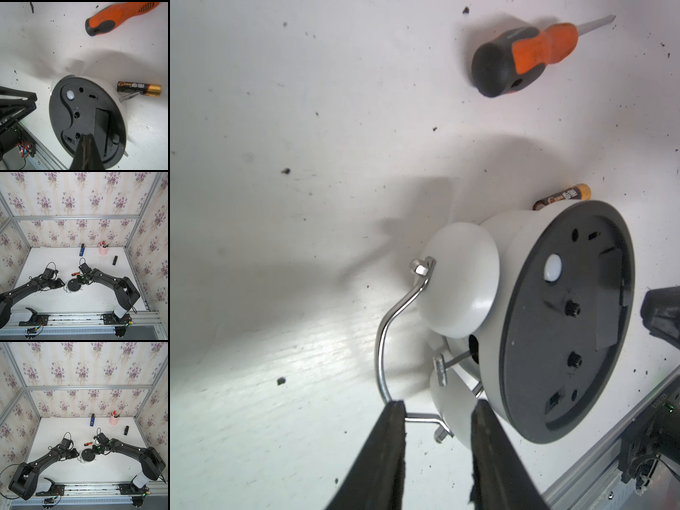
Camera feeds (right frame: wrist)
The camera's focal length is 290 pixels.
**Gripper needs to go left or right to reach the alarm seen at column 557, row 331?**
right

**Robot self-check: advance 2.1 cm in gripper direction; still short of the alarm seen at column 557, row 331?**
yes

